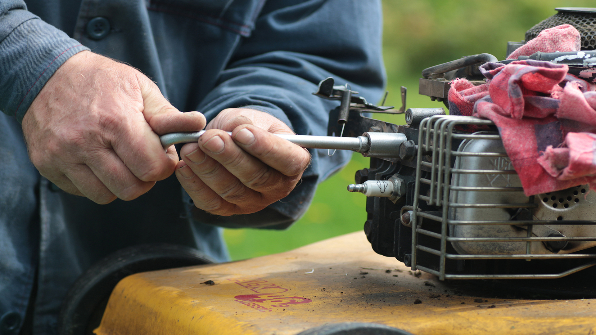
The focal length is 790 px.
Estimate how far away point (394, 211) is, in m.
0.590
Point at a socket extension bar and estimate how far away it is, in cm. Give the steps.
Position in the image: (313, 141)
Opposite edges: (160, 137), (404, 141)
Size in pixels = √((404 − 160)² + (141 − 137)²) = 244 px
Physical size ≈ 17.3 cm
Depth = focal length × physical size ÷ size in pixels = 790 × 17.3 ÷ 244 = 56.0 cm
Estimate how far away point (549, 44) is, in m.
0.560
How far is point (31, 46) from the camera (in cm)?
60.0
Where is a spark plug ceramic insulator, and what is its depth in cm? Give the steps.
Position in the image: (381, 188)
Opposite edges: (347, 188), (405, 188)
Size in pixels = 405 − 347 = 58 px
Physical size ≈ 4.1 cm
Depth = focal length × physical size ÷ size in pixels = 790 × 4.1 ÷ 58 = 55.8 cm
